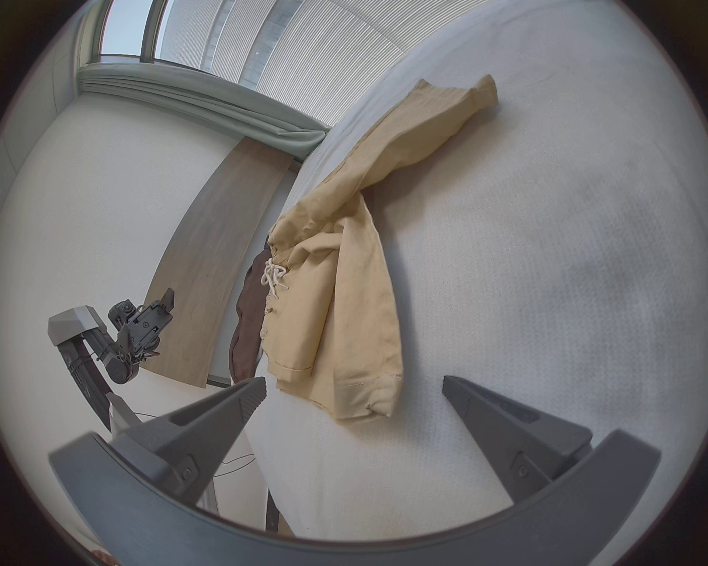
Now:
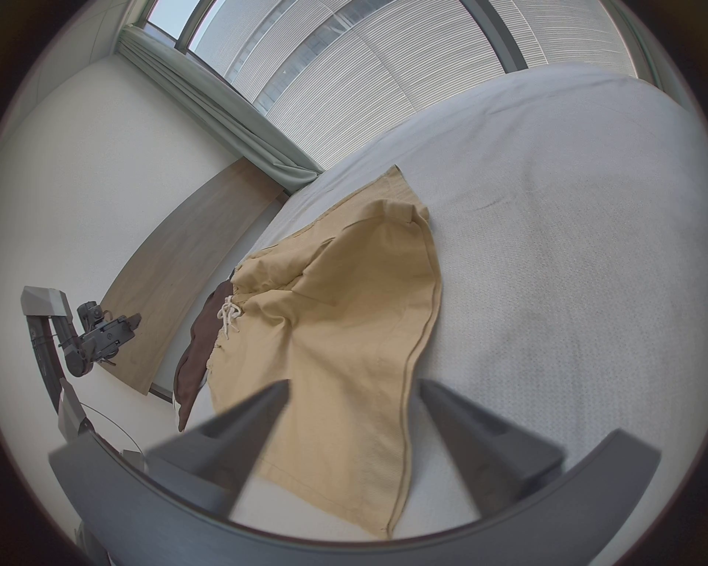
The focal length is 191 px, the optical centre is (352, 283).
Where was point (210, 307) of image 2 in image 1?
[251, 280]
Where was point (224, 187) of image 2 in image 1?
[234, 170]
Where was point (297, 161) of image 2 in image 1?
[301, 125]
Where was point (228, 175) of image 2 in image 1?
[235, 157]
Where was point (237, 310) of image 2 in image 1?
[281, 269]
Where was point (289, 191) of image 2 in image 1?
[300, 158]
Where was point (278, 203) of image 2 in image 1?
[291, 173]
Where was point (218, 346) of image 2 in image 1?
[269, 311]
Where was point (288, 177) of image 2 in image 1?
[296, 142]
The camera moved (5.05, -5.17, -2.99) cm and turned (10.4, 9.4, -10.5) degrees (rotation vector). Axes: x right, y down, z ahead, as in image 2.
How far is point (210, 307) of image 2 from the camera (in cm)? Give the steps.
Match in image 1: (251, 280)
Lens distortion: too large to triangulate
Depth by eye: about 48.0 cm
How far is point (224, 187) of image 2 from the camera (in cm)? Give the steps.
Match in image 1: (234, 170)
Lens distortion: too large to triangulate
Depth by eye: about 97.3 cm
